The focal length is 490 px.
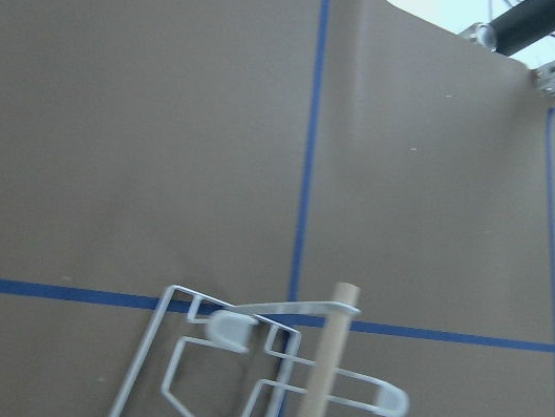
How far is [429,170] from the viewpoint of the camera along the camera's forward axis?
0.661m

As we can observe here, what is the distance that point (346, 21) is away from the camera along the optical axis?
619 mm

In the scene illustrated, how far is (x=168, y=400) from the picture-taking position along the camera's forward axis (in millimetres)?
423

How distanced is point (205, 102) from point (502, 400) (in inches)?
22.40

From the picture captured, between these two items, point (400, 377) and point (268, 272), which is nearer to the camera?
point (268, 272)

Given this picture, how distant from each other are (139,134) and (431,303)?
416 mm

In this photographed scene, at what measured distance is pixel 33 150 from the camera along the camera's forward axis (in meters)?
0.399

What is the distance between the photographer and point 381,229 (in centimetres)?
59.6

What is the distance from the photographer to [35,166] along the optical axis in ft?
1.305

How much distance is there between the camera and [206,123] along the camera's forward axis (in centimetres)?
48.8

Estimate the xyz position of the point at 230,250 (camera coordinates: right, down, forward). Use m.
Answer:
(-0.046, 0.041, 0.481)

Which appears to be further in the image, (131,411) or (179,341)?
(179,341)

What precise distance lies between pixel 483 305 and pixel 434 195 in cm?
17.2

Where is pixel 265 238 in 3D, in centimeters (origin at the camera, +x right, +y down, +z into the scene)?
(-1.2, 3.2, 50.6)

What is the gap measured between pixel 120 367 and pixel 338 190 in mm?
299

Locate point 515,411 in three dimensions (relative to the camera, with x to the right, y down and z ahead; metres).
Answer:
(0.339, 0.288, 0.688)

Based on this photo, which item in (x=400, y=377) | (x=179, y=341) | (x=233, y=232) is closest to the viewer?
(x=179, y=341)

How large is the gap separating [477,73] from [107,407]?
2.242 ft

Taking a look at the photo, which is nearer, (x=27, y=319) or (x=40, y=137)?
(x=27, y=319)

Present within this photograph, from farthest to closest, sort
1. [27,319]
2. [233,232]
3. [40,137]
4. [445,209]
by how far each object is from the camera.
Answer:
[445,209], [233,232], [40,137], [27,319]

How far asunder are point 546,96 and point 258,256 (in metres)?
0.604

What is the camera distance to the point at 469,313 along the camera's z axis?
2.174 feet

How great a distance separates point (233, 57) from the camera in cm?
51.8
